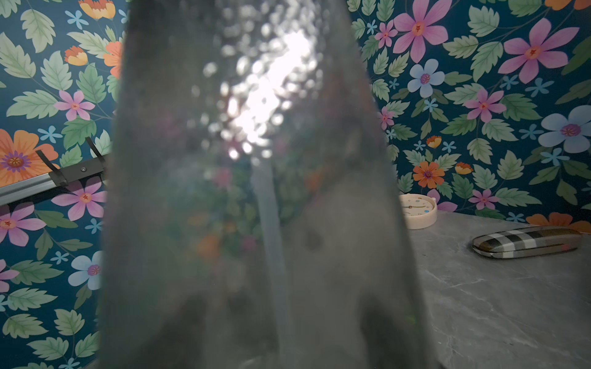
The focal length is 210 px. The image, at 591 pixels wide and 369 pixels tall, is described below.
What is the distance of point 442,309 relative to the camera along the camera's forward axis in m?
0.35

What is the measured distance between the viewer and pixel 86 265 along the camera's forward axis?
0.48 metres

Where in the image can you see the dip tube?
[270,223]

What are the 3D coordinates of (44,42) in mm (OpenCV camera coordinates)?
(-475, -266, 404)

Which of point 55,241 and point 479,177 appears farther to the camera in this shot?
point 479,177

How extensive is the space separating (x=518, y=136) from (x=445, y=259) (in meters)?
0.31

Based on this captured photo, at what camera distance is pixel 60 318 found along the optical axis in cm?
45.7

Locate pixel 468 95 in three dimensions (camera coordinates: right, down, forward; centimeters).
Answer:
(43.7, -20.1, 48.9)

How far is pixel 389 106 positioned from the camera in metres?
0.62

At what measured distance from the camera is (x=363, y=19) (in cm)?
58.0

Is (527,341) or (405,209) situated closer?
(527,341)

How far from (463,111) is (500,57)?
0.11m

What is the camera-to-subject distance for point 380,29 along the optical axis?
0.56 m

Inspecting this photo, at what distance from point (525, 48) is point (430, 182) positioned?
0.33 metres

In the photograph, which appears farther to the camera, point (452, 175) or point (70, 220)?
point (452, 175)

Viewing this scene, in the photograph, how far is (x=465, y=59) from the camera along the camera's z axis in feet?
1.54

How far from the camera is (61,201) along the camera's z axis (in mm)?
451

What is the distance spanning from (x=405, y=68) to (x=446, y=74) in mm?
99
